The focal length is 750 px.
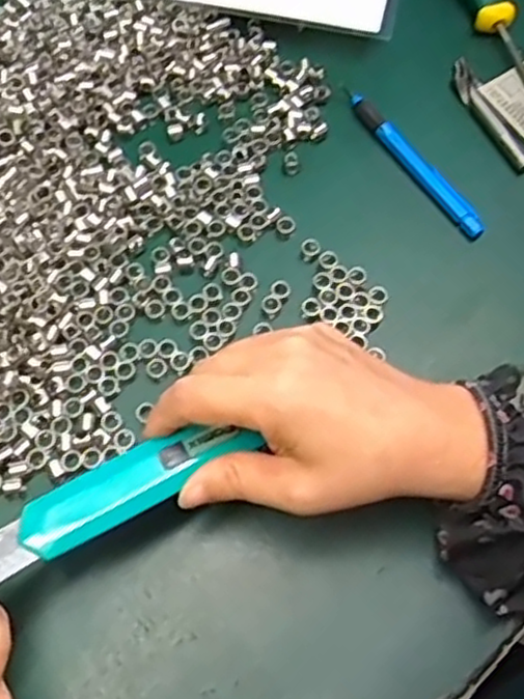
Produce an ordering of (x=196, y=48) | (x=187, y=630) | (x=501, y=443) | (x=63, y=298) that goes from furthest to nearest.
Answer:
(x=196, y=48), (x=63, y=298), (x=187, y=630), (x=501, y=443)

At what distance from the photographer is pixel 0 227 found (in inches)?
16.37

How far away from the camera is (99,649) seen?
0.353 meters

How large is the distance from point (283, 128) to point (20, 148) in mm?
160

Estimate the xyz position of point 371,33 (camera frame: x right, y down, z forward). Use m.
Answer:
(0.070, -0.201, 0.463)

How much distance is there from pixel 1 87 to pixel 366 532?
334mm

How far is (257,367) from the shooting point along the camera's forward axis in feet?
1.005

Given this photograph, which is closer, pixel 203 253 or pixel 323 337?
pixel 323 337

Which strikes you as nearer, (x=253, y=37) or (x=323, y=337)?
(x=323, y=337)

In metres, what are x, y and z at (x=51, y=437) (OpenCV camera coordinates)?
(-0.106, 0.043, 0.381)

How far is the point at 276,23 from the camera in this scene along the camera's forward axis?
48.3cm

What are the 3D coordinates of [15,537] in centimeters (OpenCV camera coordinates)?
(-9.8, 7.4, 30.5)

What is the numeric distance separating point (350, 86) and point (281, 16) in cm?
6.9

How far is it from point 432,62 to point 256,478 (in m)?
0.311

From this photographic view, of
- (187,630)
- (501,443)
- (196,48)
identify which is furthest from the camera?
(196,48)

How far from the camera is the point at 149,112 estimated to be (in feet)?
1.517

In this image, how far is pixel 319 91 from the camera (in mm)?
468

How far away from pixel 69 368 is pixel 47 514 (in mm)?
103

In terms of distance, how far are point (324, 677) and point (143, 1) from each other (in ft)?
1.367

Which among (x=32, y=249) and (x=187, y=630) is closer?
(x=187, y=630)

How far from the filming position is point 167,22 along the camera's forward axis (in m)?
0.480

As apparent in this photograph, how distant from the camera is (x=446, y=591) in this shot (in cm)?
36.1

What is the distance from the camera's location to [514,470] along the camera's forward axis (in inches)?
12.21
